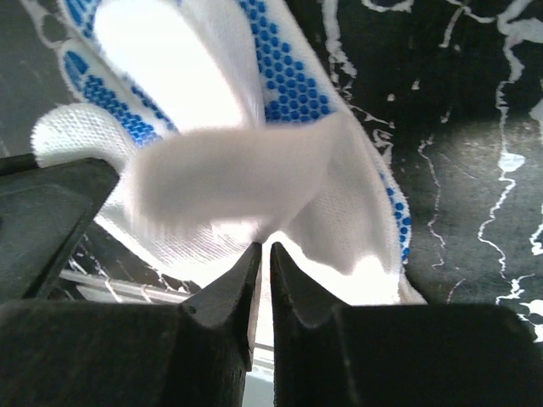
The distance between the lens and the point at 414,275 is 15 cm.
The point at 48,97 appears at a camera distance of 18 cm.
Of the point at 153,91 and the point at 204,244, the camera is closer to the point at 153,91.
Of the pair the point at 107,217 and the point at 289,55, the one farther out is the point at 107,217.
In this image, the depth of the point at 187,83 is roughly 11 cm.
